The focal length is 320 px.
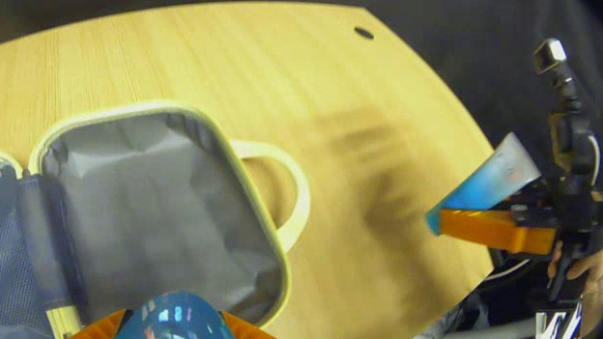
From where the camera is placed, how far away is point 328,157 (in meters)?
0.476

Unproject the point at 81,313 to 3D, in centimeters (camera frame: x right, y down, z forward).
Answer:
(-19.4, 16.1, 20.8)

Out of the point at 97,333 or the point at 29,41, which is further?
the point at 29,41

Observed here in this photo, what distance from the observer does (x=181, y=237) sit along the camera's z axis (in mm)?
326

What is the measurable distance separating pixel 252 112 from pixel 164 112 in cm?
15.6

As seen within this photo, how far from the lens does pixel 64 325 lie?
0.178 metres

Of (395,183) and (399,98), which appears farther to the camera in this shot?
(399,98)

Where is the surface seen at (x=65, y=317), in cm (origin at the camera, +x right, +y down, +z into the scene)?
(-19.3, 15.3, 18.2)

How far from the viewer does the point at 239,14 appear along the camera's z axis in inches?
23.89

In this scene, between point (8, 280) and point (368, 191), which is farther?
point (368, 191)

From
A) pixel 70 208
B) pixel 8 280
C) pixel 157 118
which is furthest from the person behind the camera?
pixel 157 118

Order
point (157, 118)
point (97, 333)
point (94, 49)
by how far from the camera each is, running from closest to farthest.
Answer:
point (97, 333), point (157, 118), point (94, 49)

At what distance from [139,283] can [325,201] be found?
271mm

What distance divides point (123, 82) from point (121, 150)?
161 mm

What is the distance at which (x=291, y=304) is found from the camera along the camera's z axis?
344mm

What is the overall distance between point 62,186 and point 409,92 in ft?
2.281

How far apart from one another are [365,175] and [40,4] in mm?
656

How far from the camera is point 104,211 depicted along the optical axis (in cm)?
30.1

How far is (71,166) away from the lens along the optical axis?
299 mm

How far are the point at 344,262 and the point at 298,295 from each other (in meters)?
0.083

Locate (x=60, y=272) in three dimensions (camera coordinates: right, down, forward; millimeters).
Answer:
(-210, 111, 202)

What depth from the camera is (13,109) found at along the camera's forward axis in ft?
1.034

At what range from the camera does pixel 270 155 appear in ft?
1.220
